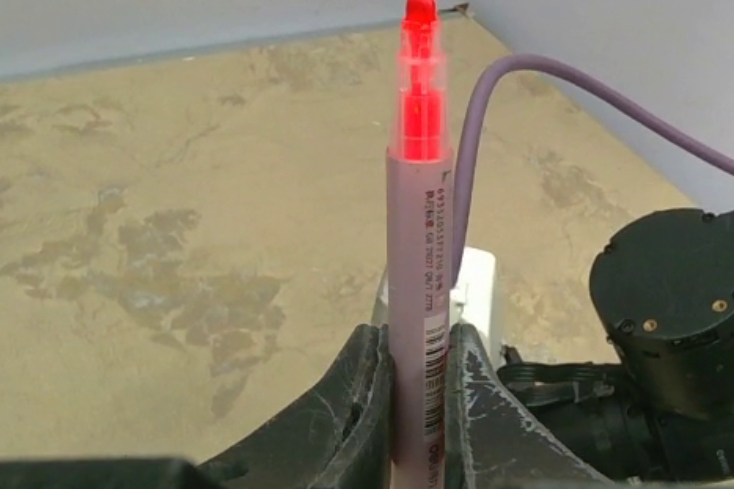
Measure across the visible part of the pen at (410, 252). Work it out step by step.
Actual size ≈ 1.0 cm
Edges: (387, 252), (448, 252)
Size in pixels = 448 - 387 = 61 px
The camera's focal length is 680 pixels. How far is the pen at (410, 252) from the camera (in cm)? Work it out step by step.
Distance from the camera = focal length × actual size / size in pixels = 680 × 1.0 / 61 = 11.1 cm
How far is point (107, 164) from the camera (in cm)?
51.0
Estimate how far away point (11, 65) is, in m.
0.555
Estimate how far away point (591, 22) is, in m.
0.836
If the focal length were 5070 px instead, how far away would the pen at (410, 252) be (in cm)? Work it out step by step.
Distance from the camera = focal length × actual size / size in pixels = 5070 × 1.0 / 61 = 83.1 cm
